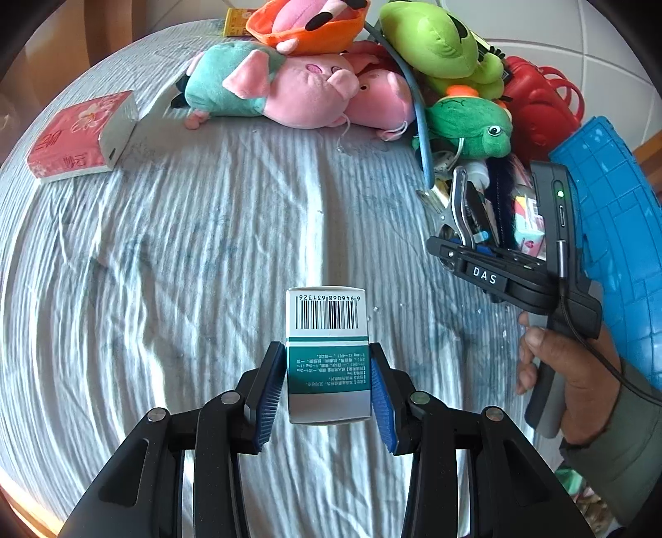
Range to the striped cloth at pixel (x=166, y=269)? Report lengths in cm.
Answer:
16.9
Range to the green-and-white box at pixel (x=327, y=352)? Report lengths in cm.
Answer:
10.2
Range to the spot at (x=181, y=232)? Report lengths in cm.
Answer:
18.0
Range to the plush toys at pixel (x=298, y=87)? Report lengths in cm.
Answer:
18.6
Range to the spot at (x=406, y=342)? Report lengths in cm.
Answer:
21.8
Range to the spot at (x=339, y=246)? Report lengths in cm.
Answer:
22.3
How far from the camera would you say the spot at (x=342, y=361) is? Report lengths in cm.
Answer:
10.2
